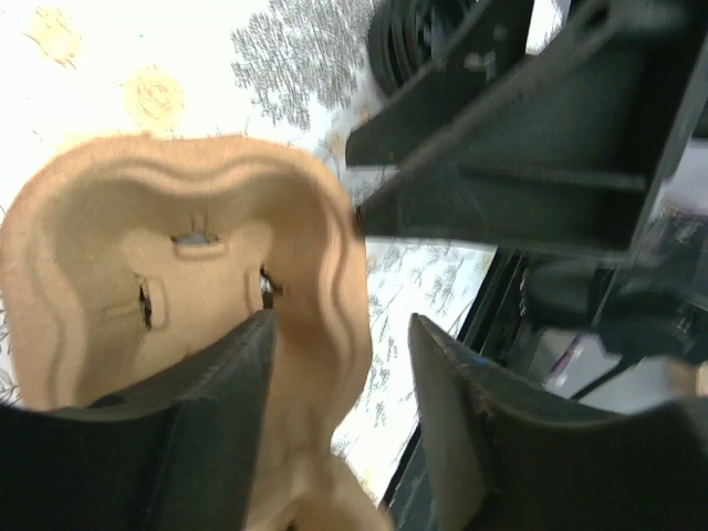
Along the camera's viewing axis, point (x=264, y=125) is 219 mm out.
The distance separating point (x=241, y=208) and point (x=175, y=326) is roughly 43 mm.
From where the picture was taken, point (x=126, y=102) is about 181 mm away.
The z-distance from the camera to point (x=241, y=208) is 133 mm.
Relative to the camera, point (x=440, y=339) sits at a depth of 114 mm.
The range from the camera to point (x=74, y=460) is 47 mm.
distance from point (x=634, y=124) to point (x=74, y=460) is roughly 142 mm
